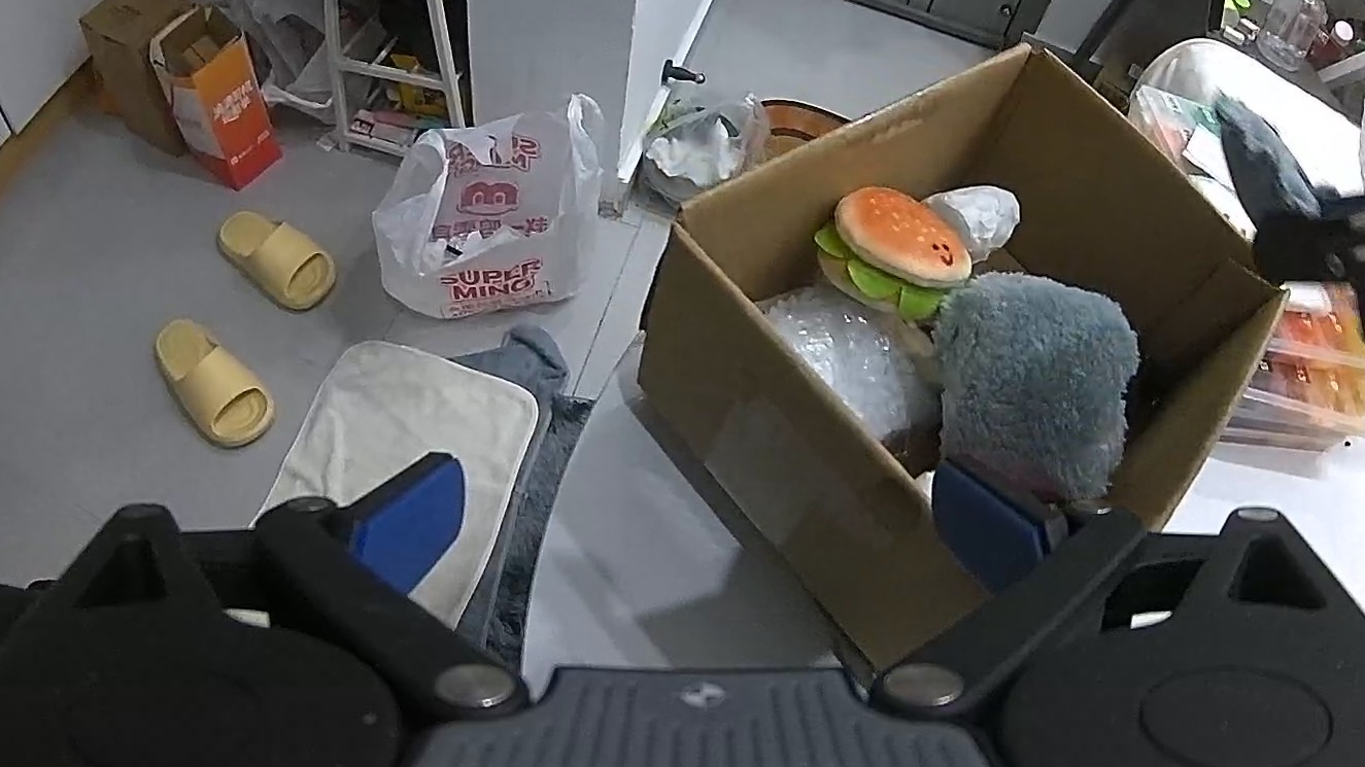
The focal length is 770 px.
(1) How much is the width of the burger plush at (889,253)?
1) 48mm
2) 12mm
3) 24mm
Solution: 1)
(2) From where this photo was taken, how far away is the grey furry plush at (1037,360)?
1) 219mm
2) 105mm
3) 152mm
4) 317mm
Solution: 1)
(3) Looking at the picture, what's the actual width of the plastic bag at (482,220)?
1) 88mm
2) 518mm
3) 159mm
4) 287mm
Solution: 4)
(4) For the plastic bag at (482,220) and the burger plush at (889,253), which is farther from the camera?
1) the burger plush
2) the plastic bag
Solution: 2)
